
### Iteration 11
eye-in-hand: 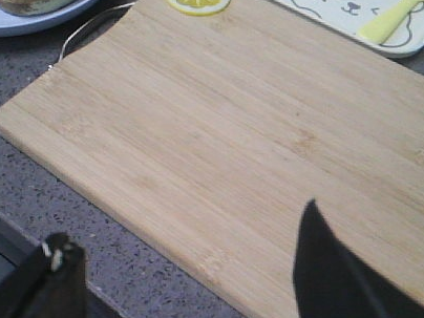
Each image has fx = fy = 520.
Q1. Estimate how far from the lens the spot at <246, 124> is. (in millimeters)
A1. 372 millimeters.

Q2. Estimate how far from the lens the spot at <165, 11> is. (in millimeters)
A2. 430 millimeters.

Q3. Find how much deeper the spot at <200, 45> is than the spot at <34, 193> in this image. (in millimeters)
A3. 70 millimeters.

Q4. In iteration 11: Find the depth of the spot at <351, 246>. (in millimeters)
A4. 327 millimeters.


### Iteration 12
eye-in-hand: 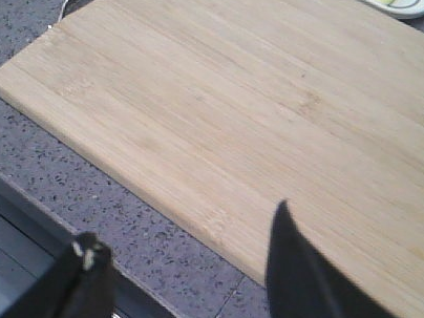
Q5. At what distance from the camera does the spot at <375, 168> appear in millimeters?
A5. 340 millimeters.

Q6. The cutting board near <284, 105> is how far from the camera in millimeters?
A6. 358 millimeters.

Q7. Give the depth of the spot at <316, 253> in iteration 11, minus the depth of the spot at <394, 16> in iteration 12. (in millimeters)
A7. -322 millimeters.


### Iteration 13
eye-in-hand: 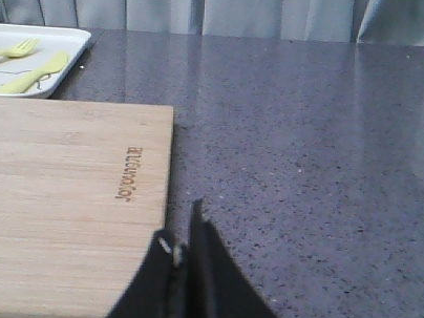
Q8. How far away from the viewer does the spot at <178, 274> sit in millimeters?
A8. 92 millimeters.

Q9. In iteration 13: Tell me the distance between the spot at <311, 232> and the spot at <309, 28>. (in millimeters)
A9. 495 millimeters.

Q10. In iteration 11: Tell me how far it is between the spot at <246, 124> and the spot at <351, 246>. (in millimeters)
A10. 108 millimeters.

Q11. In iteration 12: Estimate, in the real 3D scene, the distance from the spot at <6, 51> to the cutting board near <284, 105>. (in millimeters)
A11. 210 millimeters.

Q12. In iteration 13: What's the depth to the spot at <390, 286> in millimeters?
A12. 272 millimeters.

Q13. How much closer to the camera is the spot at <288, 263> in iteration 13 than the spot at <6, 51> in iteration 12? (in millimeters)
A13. 96 millimeters.

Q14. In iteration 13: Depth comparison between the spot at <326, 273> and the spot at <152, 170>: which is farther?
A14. The spot at <152, 170>.

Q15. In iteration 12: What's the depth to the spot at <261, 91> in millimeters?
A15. 362 millimeters.

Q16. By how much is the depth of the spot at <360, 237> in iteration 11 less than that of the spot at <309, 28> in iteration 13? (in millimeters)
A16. 408 millimeters.

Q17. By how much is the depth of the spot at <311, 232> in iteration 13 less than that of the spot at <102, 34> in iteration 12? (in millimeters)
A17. 65 millimeters.

